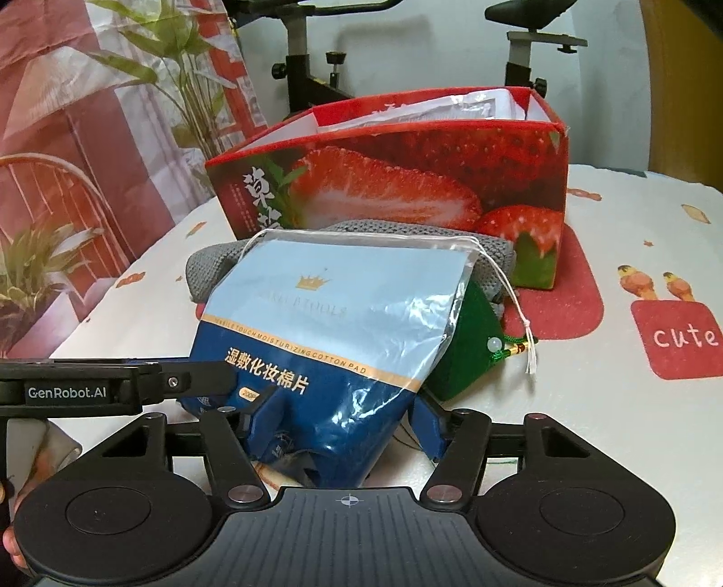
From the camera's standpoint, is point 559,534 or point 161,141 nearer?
point 559,534

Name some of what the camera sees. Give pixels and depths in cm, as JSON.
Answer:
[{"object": "printed curtain", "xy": [91, 136], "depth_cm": 37.2}, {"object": "open box", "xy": [452, 181], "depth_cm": 20.4}, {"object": "bag", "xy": [326, 325], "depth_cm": 17.3}, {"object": "green tasselled pouch", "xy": [470, 348], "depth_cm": 16.6}, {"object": "exercise bike", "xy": [298, 79], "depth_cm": 76.4}]

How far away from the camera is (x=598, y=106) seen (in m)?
0.59

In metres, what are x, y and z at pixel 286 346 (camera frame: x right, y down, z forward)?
(-0.032, 0.017, 0.175)

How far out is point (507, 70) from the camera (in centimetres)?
58.4

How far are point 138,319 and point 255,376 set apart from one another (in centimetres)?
27.8

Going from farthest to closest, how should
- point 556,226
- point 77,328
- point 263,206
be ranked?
point 77,328 → point 263,206 → point 556,226

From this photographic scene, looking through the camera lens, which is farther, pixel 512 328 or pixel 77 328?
pixel 77 328

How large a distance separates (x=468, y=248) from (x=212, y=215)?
504mm

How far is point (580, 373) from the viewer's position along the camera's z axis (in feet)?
0.56

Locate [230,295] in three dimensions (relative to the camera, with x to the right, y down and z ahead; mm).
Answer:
(-80, -13, 221)

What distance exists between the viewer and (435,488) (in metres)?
0.06

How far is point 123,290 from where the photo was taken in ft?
1.41

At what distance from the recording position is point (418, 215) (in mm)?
233

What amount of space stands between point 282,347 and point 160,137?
22.96 inches

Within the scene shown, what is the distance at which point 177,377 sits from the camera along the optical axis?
0.14 metres

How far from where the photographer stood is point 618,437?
0.13 m

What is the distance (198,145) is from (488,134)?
63.3 centimetres
